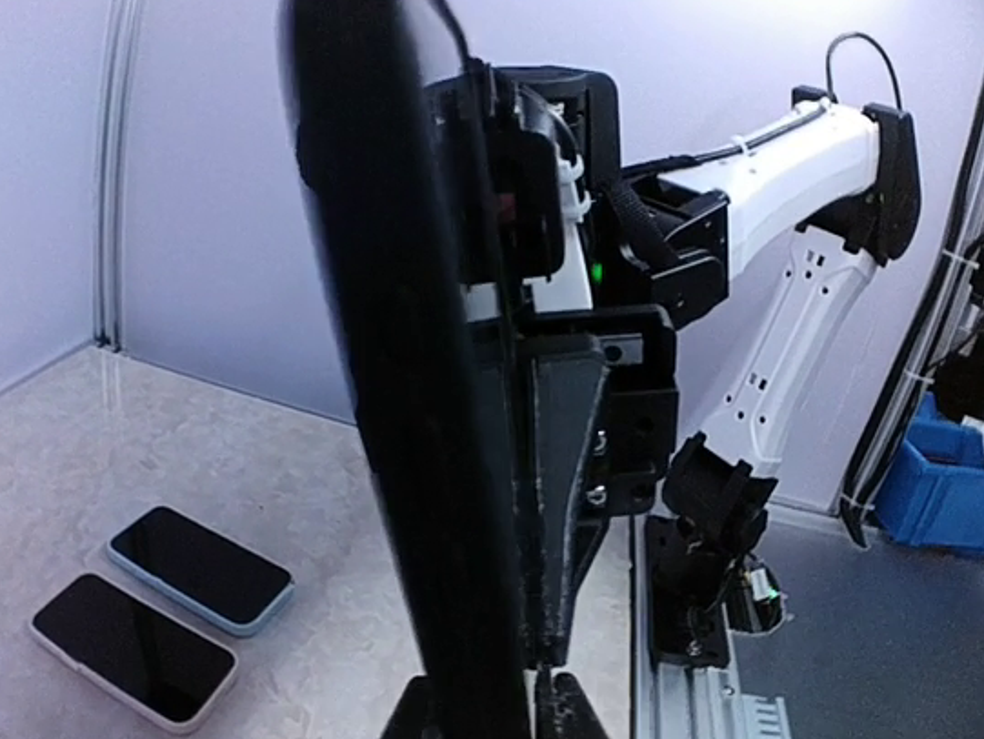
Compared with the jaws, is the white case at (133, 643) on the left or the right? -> left
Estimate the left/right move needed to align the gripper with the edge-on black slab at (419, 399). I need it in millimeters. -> 6 millimeters to the left
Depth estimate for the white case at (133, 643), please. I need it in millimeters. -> about 368 millimeters
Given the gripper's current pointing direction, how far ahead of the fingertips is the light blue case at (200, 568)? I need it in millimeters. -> about 278 millimeters
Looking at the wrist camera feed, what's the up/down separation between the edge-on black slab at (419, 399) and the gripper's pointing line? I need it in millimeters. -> 64 millimeters up
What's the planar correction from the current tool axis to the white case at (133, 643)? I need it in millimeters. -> 239 millimeters to the left, 235 millimeters down
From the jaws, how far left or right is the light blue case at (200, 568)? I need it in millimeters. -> 218 millimeters to the left
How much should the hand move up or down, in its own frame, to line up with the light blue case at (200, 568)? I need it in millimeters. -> 239 millimeters down
